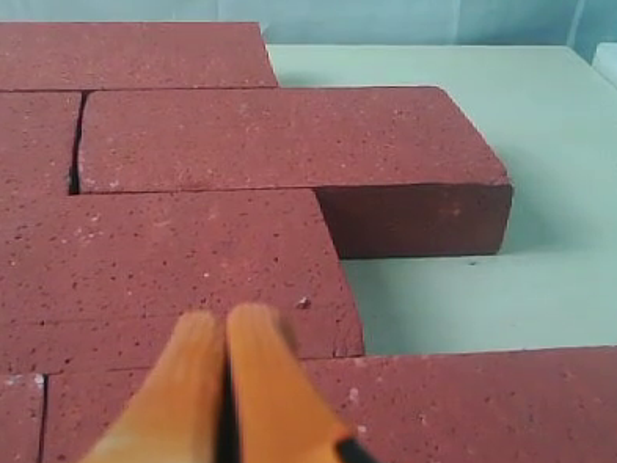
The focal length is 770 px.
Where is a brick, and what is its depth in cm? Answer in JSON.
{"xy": [404, 174], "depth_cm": 42.3}
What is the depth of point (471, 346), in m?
0.384
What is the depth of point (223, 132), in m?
0.454
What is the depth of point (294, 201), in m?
0.397
